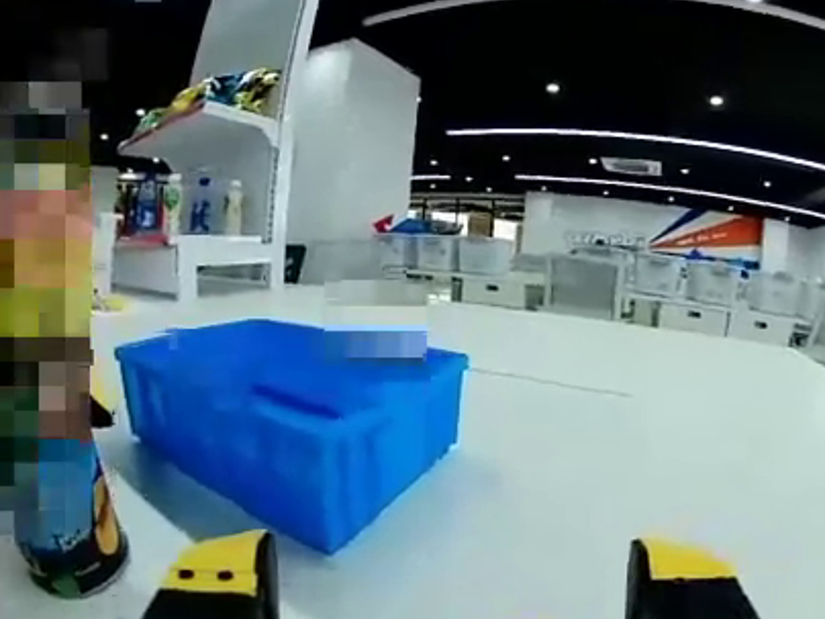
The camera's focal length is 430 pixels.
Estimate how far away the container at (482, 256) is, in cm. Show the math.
True size ≈ 33.0 cm
Edge pixels: (458, 253), (511, 258)
Size in the image = √((511 − 458)² + (258 − 253)²) = 53 px
Distance = focal length × true size / size in the image = 430 × 33.0 / 53 = 267.7 cm
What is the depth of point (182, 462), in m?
0.232
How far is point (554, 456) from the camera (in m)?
0.317
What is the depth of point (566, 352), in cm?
66.9
